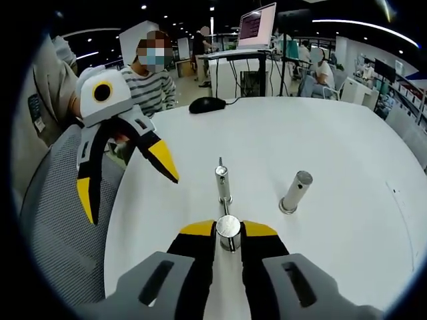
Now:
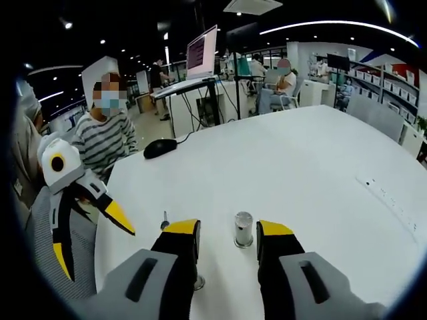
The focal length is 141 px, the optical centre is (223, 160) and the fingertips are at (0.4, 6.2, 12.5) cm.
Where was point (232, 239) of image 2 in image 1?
[277, 202]
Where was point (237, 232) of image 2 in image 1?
[290, 192]
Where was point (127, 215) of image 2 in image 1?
[173, 158]
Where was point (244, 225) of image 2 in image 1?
[304, 184]
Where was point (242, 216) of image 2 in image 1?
[303, 175]
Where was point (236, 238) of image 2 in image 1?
[283, 200]
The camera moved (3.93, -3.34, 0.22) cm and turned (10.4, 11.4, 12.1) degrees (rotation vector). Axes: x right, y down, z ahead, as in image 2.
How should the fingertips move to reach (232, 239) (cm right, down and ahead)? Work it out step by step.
Same point in image 1: (277, 202)
Lens distortion: too large to triangulate
Estimated depth: about 17.8 cm
Right of the camera: about 1.3 cm
Down from the camera: about 11.1 cm
Offset = (right, down, depth) - fingertips = (1.3, 11.1, 17.8) - (0.4, 6.2, 12.5) = (0.9, 4.9, 5.3) cm
Between the fingers? no
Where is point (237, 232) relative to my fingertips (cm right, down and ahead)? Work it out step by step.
Same point in image 1: (290, 192)
Lens distortion: too large to triangulate
Estimated depth: about 14.6 cm
Right of the camera: about 1.6 cm
Down from the camera: about 8.2 cm
Offset = (right, down, depth) - fingertips = (1.6, 8.2, 14.6) - (0.4, 6.2, 12.5) = (1.2, 2.0, 2.1) cm
Between the fingers? no
